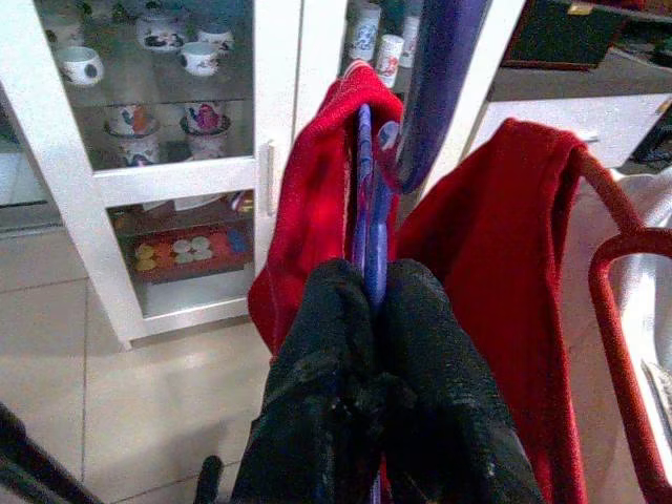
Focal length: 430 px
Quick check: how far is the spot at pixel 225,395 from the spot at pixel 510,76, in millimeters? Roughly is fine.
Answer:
844 mm
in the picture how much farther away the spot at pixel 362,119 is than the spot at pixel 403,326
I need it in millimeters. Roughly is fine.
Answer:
65 mm
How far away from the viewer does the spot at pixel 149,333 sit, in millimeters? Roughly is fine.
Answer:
865 mm
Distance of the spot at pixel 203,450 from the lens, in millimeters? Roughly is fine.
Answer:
795 mm
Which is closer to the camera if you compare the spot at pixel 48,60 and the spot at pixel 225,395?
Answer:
the spot at pixel 48,60
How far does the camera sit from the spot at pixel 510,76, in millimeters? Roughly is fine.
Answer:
788 mm
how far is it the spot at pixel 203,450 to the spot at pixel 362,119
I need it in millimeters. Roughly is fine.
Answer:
827 mm
